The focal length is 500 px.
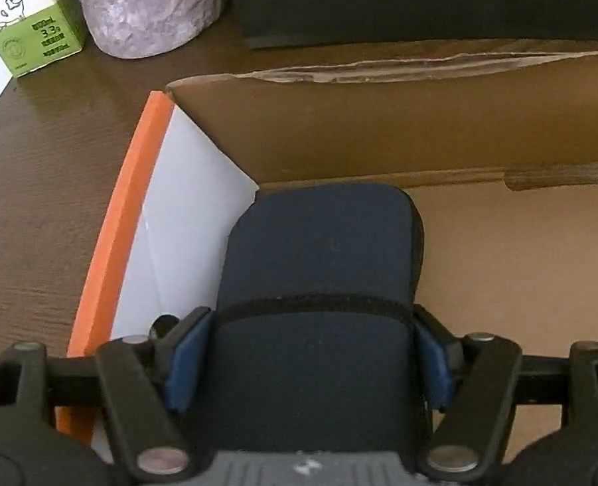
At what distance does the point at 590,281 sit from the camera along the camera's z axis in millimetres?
173

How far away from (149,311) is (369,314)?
0.066m

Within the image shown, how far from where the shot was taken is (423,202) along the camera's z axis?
207 millimetres

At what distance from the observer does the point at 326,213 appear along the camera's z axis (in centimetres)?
16.7

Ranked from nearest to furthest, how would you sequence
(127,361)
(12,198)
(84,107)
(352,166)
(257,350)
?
(127,361), (257,350), (352,166), (12,198), (84,107)

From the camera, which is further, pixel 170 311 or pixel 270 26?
pixel 270 26

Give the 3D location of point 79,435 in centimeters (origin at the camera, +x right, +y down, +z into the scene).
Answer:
(-5.3, 4.8, 10.7)

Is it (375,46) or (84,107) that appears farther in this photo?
(84,107)

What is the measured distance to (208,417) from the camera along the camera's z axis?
0.122 m

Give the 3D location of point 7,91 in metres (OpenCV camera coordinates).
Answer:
(-0.244, -0.120, 0.346)

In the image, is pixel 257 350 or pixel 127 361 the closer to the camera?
pixel 127 361

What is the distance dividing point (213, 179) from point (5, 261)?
15.0 cm

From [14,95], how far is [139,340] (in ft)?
1.088

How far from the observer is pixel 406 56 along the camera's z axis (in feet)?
0.882

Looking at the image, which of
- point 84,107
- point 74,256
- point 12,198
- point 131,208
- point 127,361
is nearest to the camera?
point 127,361

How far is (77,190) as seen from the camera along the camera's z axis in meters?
0.263

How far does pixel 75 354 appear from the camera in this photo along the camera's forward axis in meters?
0.121

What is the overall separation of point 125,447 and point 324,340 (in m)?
0.068

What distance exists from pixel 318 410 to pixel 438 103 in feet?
0.381

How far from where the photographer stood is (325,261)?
0.148 meters

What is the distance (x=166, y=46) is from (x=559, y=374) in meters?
0.311

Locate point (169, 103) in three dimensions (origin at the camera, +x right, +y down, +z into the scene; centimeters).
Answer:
(-4.8, -5.1, 17.3)

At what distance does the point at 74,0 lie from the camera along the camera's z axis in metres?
0.324
